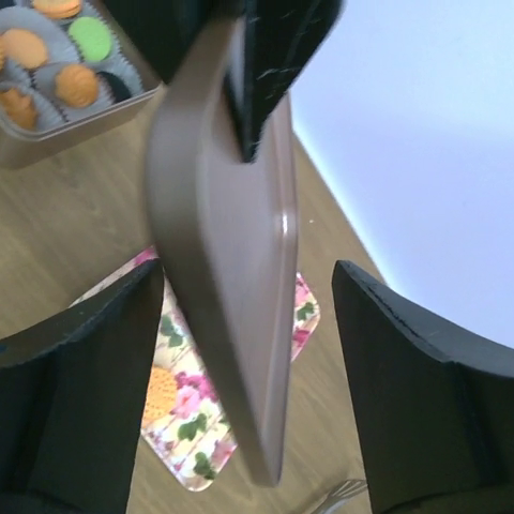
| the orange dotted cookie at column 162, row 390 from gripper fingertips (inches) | 10.2 |
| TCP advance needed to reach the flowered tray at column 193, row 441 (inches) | 1.3 |
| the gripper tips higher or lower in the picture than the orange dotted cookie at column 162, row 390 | higher |
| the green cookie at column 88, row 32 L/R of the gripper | left |
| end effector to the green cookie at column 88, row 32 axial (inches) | 14.8 |
